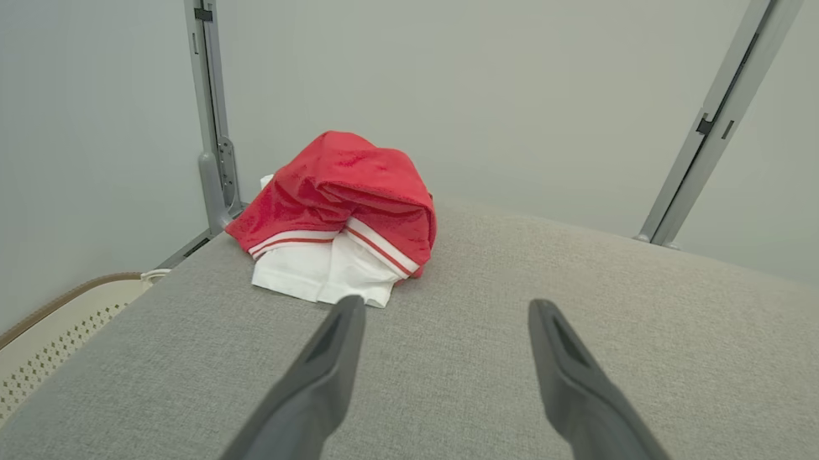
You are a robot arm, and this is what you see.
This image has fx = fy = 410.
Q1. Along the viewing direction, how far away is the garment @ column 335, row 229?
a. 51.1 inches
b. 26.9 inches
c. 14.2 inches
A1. c

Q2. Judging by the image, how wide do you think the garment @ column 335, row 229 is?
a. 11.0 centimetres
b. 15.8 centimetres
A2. b

